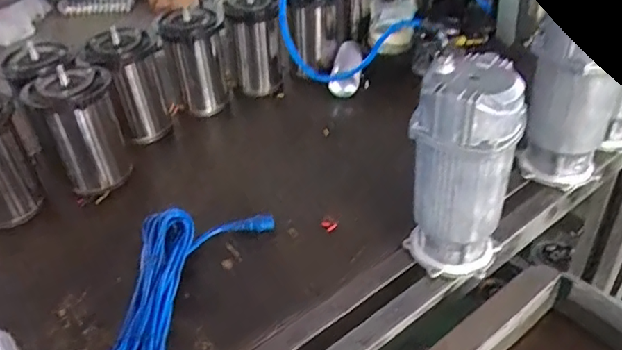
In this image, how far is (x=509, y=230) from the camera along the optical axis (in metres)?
0.87

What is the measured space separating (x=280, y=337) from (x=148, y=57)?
0.62m

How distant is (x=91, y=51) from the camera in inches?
44.68

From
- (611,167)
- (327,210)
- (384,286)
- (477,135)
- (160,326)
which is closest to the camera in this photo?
(477,135)

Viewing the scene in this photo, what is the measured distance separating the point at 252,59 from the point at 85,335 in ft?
2.34

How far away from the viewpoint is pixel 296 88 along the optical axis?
1348mm

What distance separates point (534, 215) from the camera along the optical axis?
0.90 meters

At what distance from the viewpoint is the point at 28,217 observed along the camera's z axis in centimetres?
98.1

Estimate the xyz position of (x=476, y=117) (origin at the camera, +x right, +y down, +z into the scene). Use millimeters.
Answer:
(193, -67, 642)

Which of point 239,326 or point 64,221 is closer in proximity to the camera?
point 239,326

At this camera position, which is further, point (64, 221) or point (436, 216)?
point (64, 221)

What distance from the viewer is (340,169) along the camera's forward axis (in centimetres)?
104.7

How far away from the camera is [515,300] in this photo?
0.77 meters

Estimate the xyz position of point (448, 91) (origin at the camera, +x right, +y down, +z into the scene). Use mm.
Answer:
(161, -98, 646)

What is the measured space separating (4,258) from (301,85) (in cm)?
74.5

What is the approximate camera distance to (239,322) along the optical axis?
75.4 centimetres

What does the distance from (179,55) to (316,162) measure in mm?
361

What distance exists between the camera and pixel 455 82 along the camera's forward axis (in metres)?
0.66

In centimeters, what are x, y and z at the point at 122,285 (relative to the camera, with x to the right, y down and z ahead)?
(-32.3, 19.0, 94.3)

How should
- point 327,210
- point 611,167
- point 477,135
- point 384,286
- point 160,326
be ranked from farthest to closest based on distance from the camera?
point 611,167 → point 327,210 → point 384,286 → point 160,326 → point 477,135

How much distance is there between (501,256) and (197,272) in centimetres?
48.3

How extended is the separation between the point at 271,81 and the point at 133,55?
36.3 cm

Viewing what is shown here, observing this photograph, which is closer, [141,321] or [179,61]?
[141,321]
